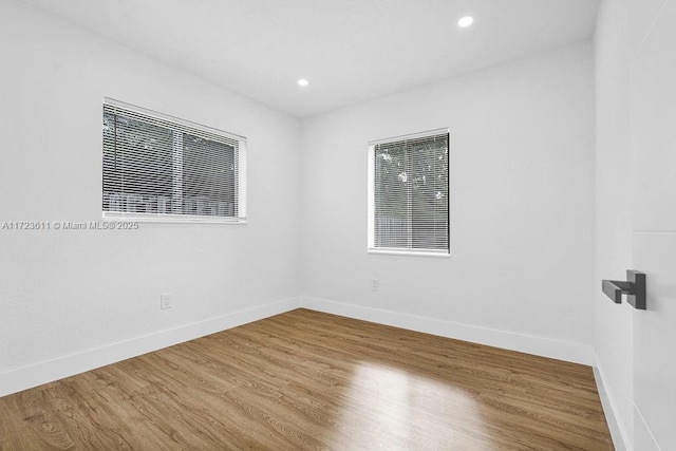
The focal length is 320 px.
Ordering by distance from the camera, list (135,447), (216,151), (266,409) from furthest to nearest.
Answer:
(216,151)
(266,409)
(135,447)

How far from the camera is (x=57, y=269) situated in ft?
8.10

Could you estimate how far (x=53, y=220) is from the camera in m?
2.45

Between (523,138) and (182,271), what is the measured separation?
3595mm

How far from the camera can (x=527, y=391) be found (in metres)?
2.26

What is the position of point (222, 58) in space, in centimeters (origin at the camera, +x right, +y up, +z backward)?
(-112, 161, -308)

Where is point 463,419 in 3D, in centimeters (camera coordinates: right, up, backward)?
(75, -117, -192)

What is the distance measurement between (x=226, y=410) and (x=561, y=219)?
306 cm

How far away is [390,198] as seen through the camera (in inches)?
157

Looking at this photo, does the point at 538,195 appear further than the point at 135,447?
Yes

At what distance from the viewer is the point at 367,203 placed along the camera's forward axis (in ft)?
13.3

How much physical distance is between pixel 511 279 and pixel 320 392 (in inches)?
81.4

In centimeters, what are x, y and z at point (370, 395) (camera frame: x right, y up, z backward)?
(22, -117, -220)

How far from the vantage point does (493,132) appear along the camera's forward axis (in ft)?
10.4

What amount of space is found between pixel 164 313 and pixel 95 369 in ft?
2.17

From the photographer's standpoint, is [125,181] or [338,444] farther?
[125,181]

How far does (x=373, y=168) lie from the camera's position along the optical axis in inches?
162

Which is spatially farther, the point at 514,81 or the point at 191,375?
the point at 514,81

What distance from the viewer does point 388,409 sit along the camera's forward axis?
80.1 inches

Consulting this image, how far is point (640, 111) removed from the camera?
0.62 meters

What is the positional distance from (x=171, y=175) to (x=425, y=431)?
3.14 meters

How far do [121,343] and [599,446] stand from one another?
346 centimetres

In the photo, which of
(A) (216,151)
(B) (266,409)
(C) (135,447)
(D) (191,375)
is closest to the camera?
(C) (135,447)
